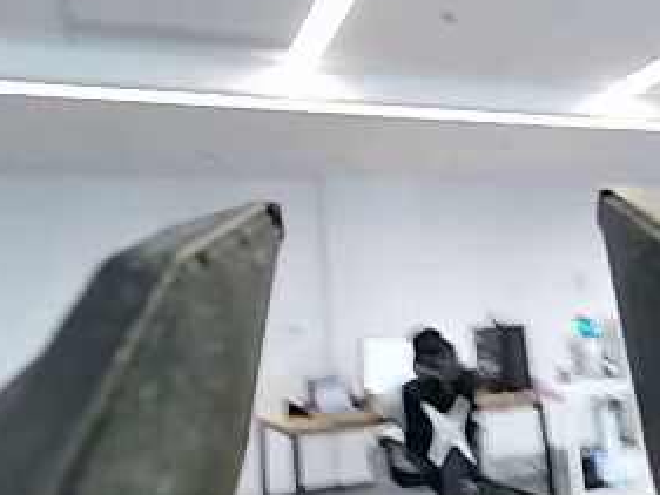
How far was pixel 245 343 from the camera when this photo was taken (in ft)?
0.287

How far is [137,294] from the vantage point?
7.0 cm

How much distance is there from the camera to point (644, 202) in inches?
3.07

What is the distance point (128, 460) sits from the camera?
6.4cm

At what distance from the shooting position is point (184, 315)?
0.239 feet

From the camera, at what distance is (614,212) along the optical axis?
83 mm

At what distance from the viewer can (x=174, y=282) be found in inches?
2.81

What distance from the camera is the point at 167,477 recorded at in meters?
0.070

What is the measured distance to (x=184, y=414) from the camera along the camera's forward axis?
73 millimetres
